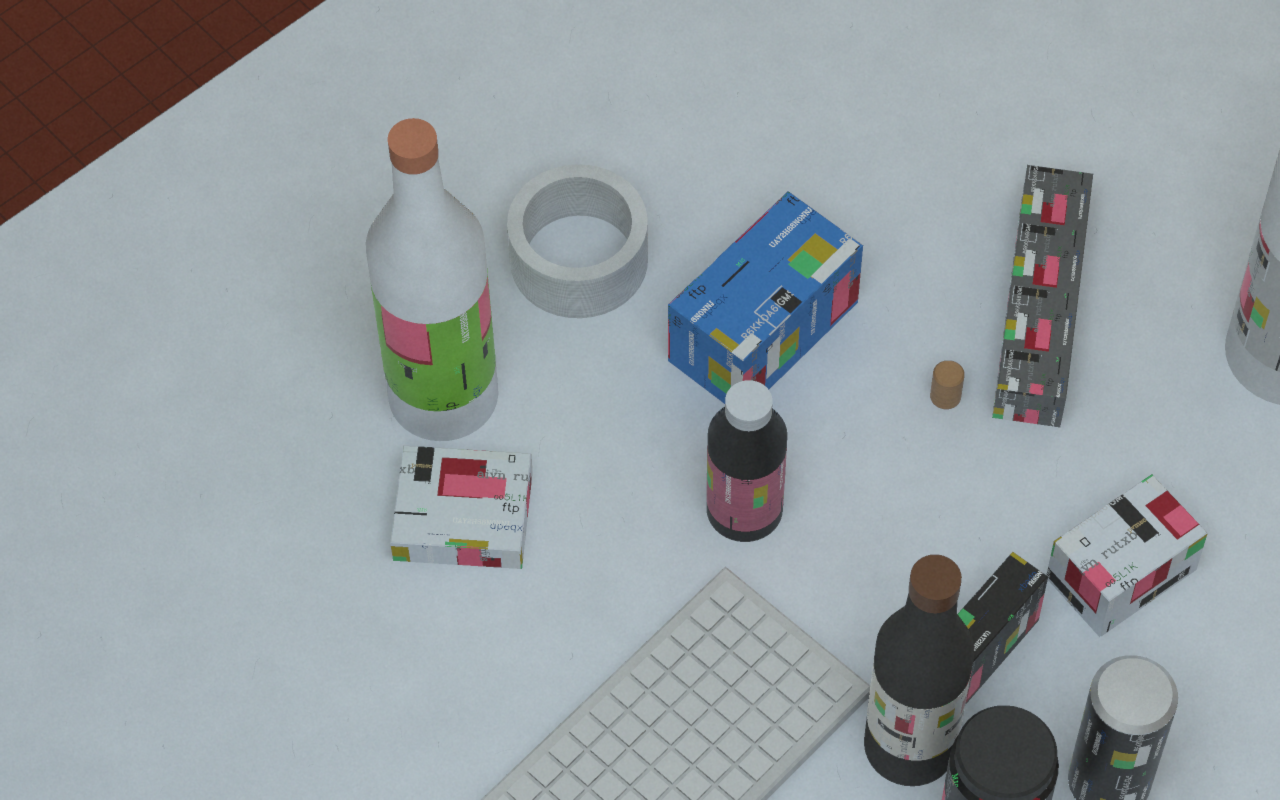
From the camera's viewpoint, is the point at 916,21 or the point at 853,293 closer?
the point at 853,293

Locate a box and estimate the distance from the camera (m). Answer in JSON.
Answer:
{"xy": [1126, 555], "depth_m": 2.041}

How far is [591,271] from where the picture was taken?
216.3 cm

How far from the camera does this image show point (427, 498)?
2098 mm

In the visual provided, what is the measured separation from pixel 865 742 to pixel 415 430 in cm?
38.0

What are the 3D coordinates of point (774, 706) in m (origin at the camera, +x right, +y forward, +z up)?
(0.087, 2.027, -0.197)

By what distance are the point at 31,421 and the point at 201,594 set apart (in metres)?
0.18

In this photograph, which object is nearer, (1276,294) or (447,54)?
(1276,294)

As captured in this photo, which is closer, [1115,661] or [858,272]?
[1115,661]

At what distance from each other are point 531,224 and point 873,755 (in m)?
0.47

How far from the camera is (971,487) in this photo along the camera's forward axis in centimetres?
212.9

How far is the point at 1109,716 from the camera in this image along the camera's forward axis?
1894mm

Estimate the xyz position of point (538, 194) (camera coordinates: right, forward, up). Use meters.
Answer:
(-0.071, 2.202, 0.144)

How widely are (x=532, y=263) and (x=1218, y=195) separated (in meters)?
0.50

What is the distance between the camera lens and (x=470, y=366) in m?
2.08

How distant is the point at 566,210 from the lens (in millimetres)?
2238

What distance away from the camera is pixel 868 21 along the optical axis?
233.2 centimetres

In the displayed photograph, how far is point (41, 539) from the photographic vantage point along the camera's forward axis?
211.5cm
